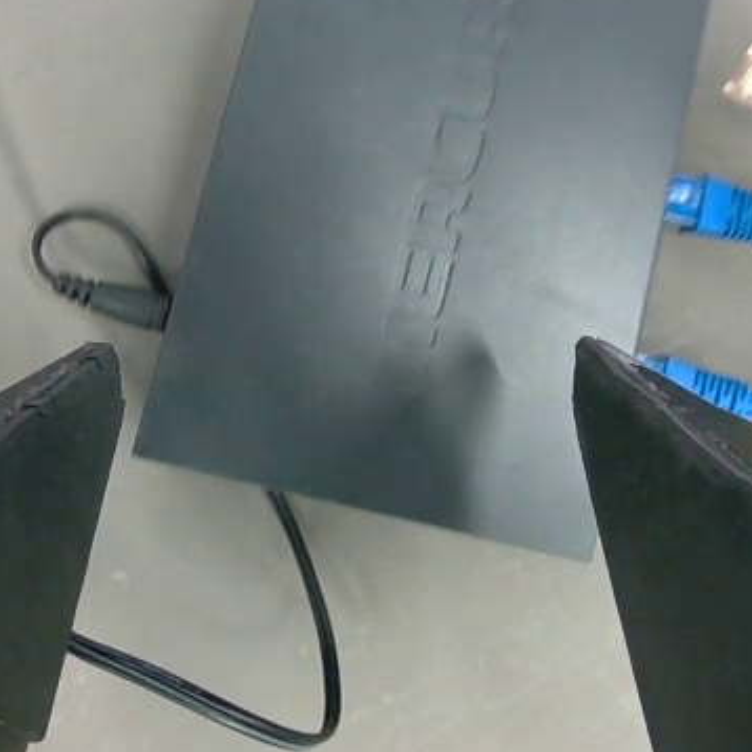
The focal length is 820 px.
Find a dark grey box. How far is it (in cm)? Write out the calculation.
Location: (446, 150)
Edges: (230, 104), (661, 207)
Size in pixels = sqrt((661 - 230)^2 + (207 - 104)^2) = 443 px
Real size ≈ 9.8 cm
Depth = focal length * real size / size in pixels = 820 * 9.8 / 443 = 18.1 cm
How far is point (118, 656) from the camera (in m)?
0.187
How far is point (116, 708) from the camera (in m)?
0.187
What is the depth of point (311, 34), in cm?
17.6
